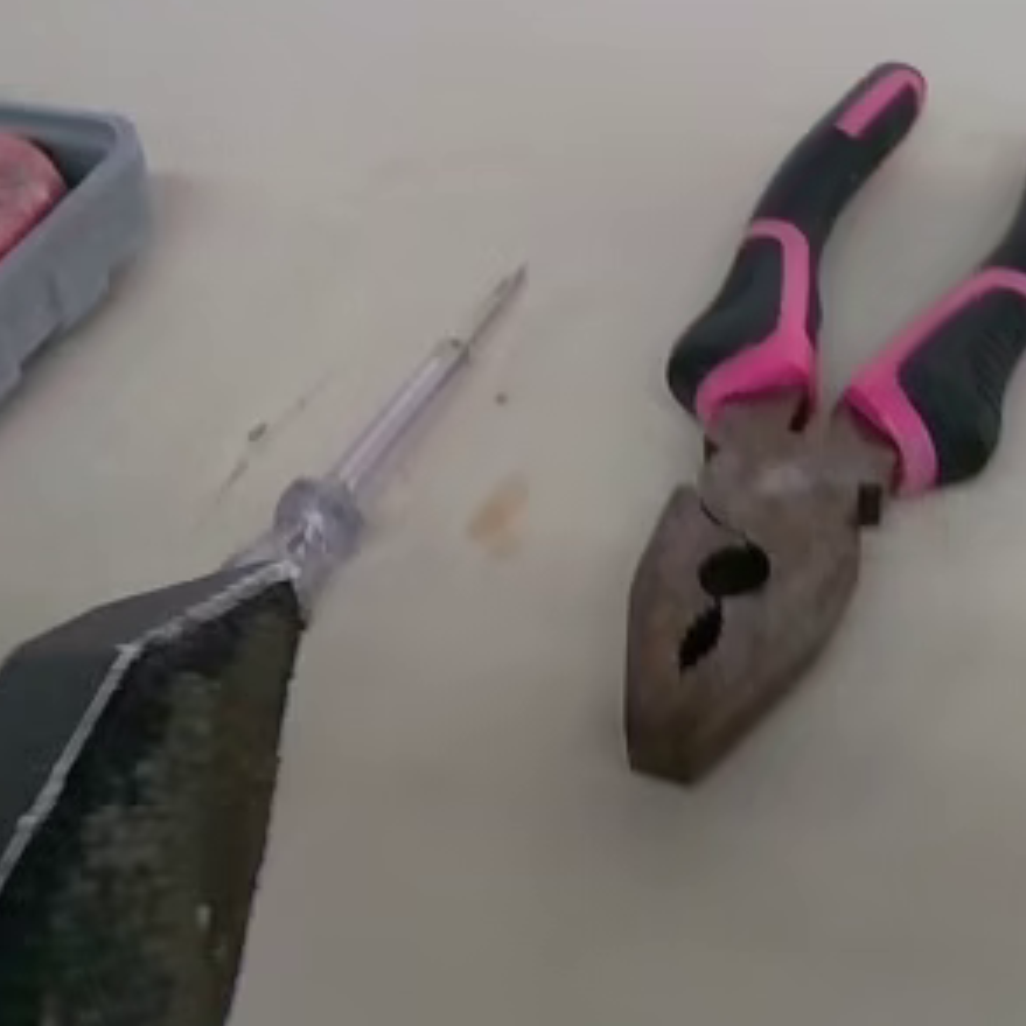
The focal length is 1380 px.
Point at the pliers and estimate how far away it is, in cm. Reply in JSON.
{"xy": [747, 576], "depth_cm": 17.5}
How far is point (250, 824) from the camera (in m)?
0.086
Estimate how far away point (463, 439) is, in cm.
20.4
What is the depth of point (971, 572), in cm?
17.6
